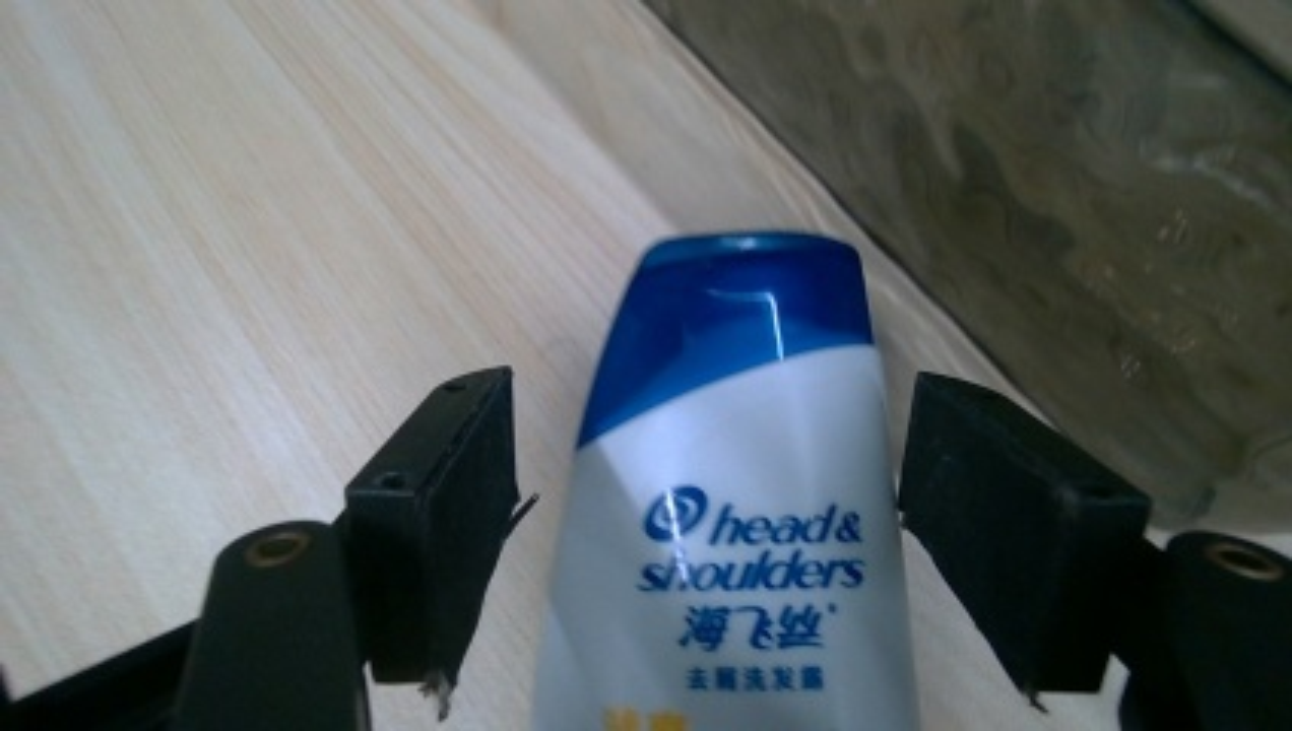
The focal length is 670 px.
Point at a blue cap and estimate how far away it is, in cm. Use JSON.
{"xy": [741, 300], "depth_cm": 10.7}
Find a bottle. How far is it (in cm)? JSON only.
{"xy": [729, 625], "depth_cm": 9.3}
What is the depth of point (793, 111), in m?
0.141
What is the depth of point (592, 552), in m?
0.100
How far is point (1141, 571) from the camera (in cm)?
6.5
